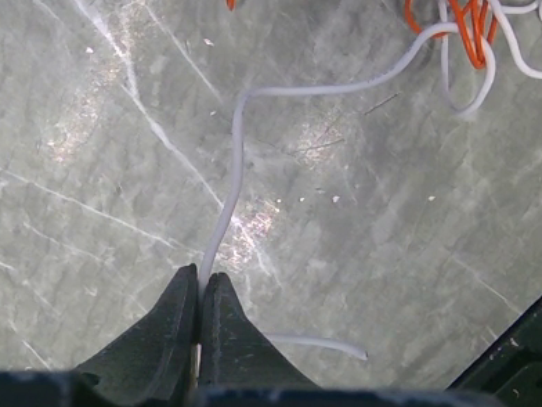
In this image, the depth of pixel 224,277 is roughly 5 inches.
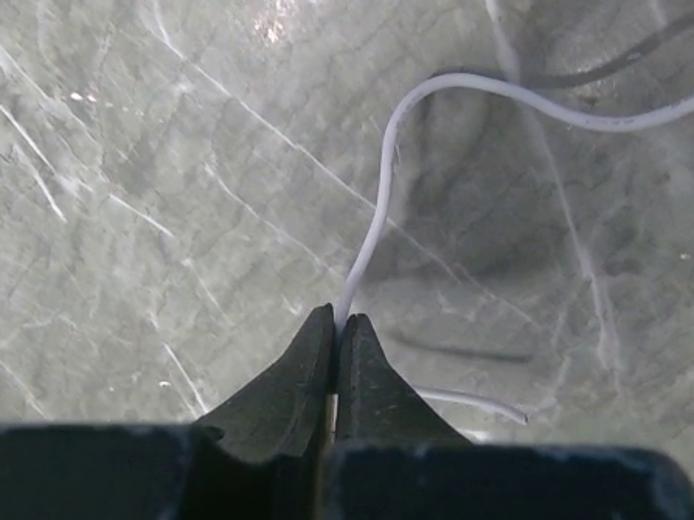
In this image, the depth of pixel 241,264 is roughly 7 inches.
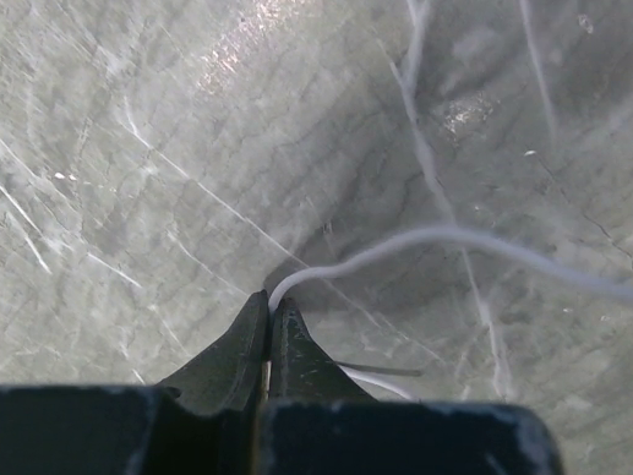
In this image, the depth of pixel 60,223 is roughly 6 inches.
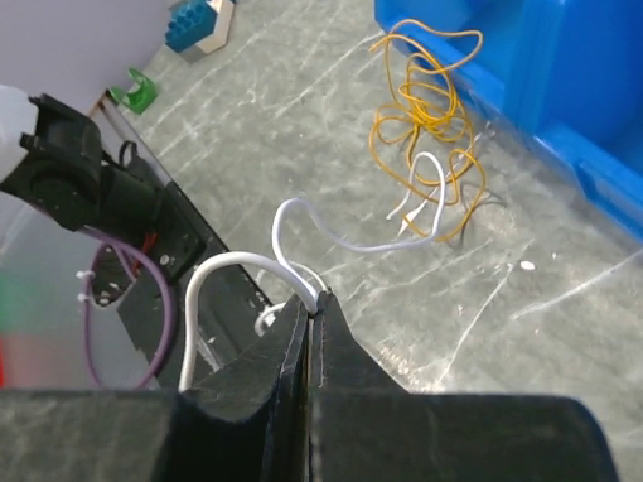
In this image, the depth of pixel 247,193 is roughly 18 inches.
